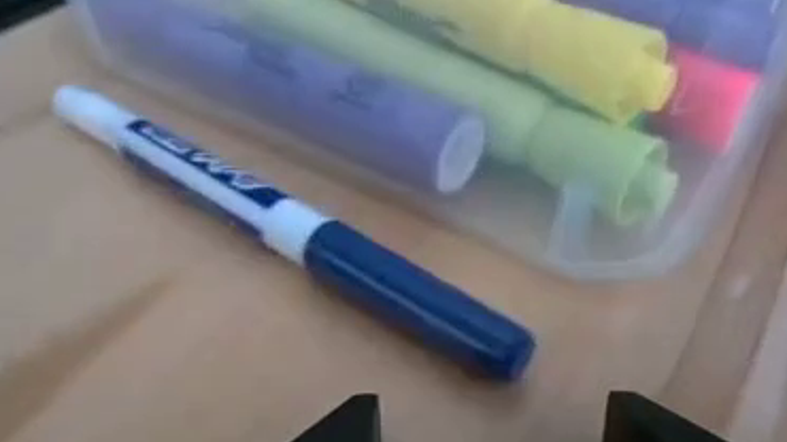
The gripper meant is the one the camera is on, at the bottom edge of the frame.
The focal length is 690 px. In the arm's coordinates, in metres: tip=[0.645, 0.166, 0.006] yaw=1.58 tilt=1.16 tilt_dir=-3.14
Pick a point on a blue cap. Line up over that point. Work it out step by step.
Blue cap: pixel (420, 302)
Spot straight below the gripper: (502, 421)
Error right in the picture ≈ -0.014 m
Error up in the picture ≈ 0.015 m
Picture right, in the arm's axes = (cos(yaw), sin(yaw)) = (cos(1.58), sin(1.58)) = (-0.009, 1.000)
Picture up, in the arm's axes = (-sin(yaw), cos(yaw)) = (-1.000, -0.009)
Move = error right × picture right + error up × picture up = -0.014 × (-0.009, 1.000) + 0.015 × (-1.000, -0.009) = (-0.015, -0.014) m
New position = tip + move = (0.645, 0.166) + (-0.015, -0.014) = (0.630, 0.152) m
Distance to move = √((-0.015)² + (-0.014)²) = 0.021 m
Lined up already (within 0.02 m)? 0.021 ≥ 0.02, so no
